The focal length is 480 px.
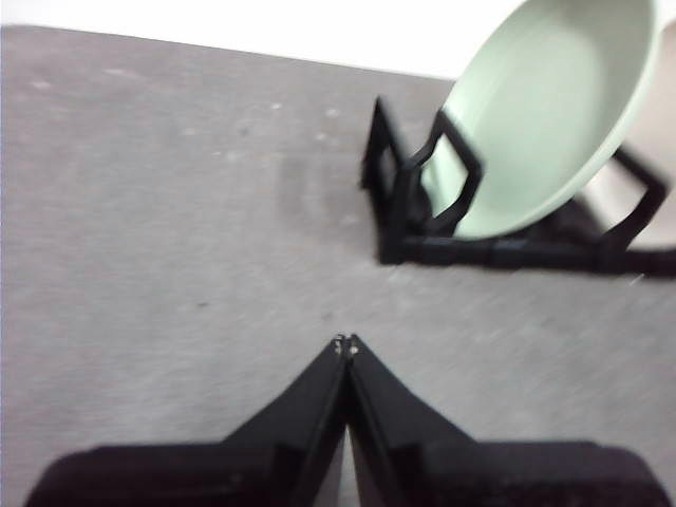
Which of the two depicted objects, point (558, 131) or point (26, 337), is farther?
point (558, 131)

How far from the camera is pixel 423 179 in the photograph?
39.2 cm

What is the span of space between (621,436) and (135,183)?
357mm

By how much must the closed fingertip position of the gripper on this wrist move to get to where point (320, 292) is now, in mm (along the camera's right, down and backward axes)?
(-16, -3, -169)

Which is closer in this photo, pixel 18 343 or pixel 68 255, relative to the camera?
pixel 18 343

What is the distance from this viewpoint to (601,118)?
0.950 feet

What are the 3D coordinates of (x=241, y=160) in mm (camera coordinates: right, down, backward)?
(-92, -83, -423)

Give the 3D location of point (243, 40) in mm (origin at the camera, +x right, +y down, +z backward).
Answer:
(-142, -297, -670)

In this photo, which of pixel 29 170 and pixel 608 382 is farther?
pixel 29 170

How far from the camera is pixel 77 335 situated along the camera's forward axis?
0.247 m

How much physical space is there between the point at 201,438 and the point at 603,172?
369 mm

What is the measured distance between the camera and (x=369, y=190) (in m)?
0.405

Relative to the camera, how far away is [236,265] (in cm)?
30.9

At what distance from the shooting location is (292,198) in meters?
0.385

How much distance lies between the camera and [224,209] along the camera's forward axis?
0.358 meters

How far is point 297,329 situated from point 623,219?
261mm

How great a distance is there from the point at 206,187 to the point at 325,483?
317 millimetres

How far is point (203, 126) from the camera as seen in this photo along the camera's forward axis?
1.523 feet

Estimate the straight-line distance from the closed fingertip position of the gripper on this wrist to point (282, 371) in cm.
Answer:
12.5

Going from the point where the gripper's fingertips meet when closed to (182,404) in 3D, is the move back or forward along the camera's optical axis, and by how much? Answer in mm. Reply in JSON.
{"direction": "forward", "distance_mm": 93}

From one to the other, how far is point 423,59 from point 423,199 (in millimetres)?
421

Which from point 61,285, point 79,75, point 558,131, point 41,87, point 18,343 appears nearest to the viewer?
point 18,343

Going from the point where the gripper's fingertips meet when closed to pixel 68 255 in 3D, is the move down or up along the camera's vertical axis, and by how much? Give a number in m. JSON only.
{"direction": "up", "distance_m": 0.026}

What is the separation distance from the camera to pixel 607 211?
15.27 inches

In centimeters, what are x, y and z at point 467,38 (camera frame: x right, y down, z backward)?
(17.5, -31.1, -69.4)

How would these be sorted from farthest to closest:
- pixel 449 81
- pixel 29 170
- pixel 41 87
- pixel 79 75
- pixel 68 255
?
pixel 449 81 > pixel 79 75 > pixel 41 87 > pixel 29 170 > pixel 68 255

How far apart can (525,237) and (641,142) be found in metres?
0.155
